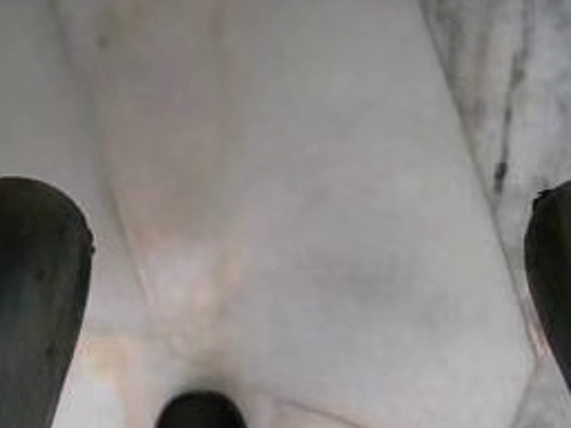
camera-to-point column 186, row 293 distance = 25.1 inches
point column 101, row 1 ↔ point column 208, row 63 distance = 3.3 inches
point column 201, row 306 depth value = 25.1 inches
